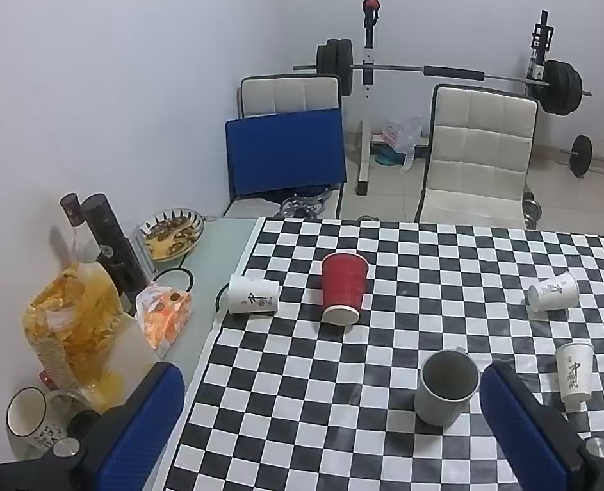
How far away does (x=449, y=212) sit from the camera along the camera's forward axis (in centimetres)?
139.7

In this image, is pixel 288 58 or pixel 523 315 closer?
pixel 523 315

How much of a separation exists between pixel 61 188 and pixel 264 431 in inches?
22.79

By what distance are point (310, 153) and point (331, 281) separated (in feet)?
2.963

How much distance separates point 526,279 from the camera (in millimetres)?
732

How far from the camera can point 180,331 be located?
2.340 feet

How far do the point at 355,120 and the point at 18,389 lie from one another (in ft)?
7.949

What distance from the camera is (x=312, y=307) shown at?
2.424 ft

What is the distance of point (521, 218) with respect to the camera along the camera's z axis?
1340mm

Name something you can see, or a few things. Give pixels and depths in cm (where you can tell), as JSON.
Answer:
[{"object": "red cup", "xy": [344, 287], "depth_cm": 68.1}, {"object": "white paper cup", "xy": [252, 295], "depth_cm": 70.3}, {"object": "gray mug", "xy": [446, 387]}, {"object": "black-and-white checkered cloth", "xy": [391, 490], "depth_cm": 47.0}]

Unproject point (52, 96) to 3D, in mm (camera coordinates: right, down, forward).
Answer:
(-476, -280, 596)

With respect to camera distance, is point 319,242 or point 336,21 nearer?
point 319,242

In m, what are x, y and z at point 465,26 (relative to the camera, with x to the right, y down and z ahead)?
(0.966, -1.336, 1.969)

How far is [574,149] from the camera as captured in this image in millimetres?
2276

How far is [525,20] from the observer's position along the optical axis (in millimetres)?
1846

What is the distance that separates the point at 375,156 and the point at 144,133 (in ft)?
6.097

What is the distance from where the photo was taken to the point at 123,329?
1.797ft

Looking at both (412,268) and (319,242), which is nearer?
(412,268)
